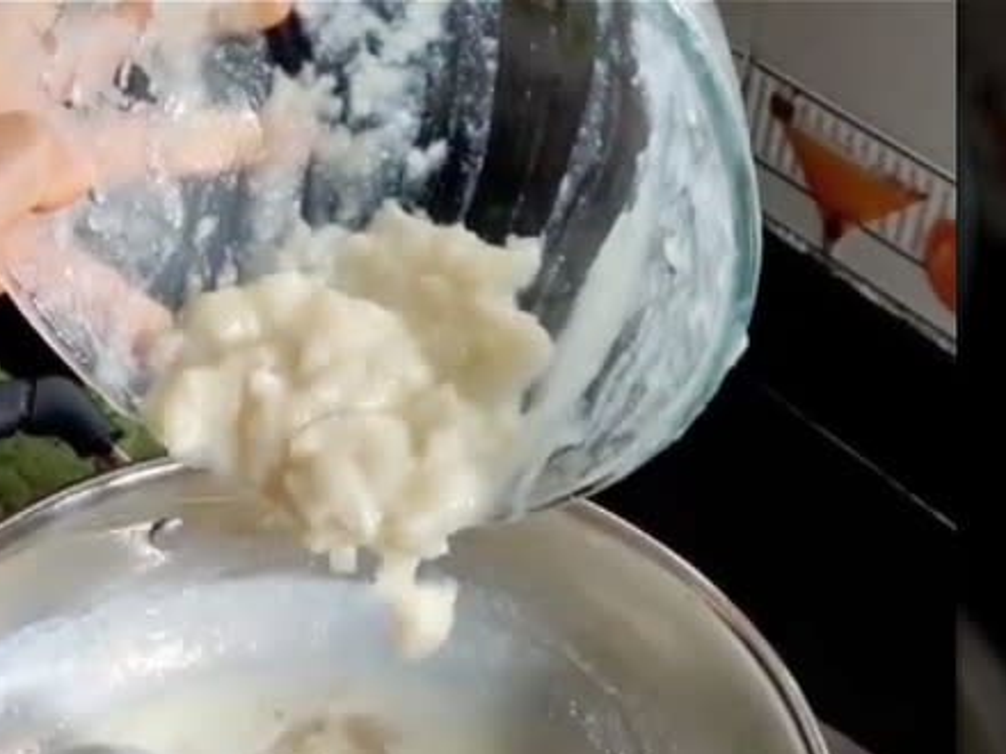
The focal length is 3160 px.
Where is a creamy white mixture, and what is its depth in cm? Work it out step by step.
Location: (362, 394)
Endpoints: (334, 567), (398, 211)
Size in pixels = √((398 - 334)² + (567 - 211)²) = 362 px
True size ≈ 9.1 cm
Distance = focal length · true size / size in pixels = 3160 · 9.1 / 362 = 79.4 cm
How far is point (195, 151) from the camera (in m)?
0.829
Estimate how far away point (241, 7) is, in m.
0.808
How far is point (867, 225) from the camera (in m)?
0.976
